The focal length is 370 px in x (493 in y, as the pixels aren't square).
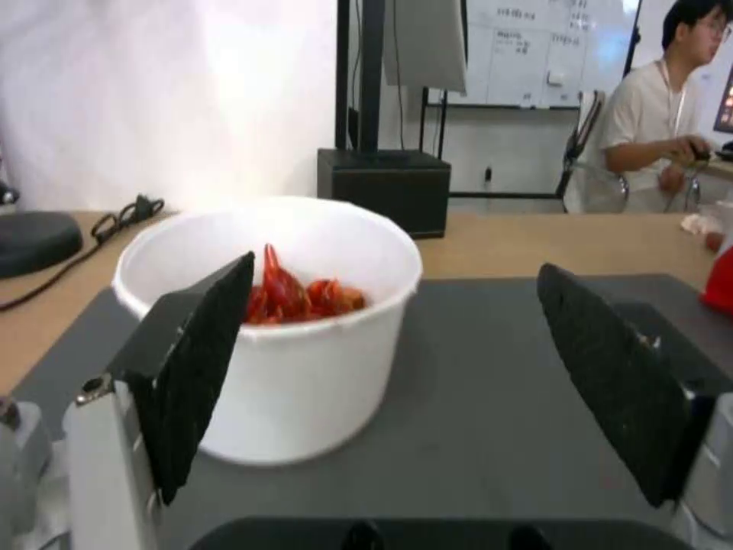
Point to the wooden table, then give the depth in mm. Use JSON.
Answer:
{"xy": [550, 240], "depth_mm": 660}

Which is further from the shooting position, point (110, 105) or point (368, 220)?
point (110, 105)

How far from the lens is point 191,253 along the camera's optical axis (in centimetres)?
36.2

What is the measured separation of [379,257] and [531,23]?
113.95 inches

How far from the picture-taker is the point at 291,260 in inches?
16.14

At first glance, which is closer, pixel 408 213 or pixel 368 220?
pixel 368 220

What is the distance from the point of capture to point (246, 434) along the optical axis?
0.254 metres

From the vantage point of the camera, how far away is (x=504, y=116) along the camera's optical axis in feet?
9.614

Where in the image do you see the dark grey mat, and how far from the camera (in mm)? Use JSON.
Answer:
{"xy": [473, 399], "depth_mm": 334}

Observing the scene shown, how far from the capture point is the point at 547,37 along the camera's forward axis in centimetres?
268.9

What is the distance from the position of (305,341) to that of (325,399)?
0.043m

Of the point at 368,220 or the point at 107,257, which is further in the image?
the point at 107,257

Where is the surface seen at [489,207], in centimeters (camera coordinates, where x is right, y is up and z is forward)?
(104.2, 43.2, 309.9)

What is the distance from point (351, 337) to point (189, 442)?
152mm

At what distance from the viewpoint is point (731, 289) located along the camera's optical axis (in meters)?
0.461

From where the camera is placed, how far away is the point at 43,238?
1.583ft

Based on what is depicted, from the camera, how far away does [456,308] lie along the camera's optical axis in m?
0.457

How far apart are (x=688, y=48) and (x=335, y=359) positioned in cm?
232.3

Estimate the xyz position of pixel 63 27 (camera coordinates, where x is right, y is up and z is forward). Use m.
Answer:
(-0.465, 0.289, 0.569)
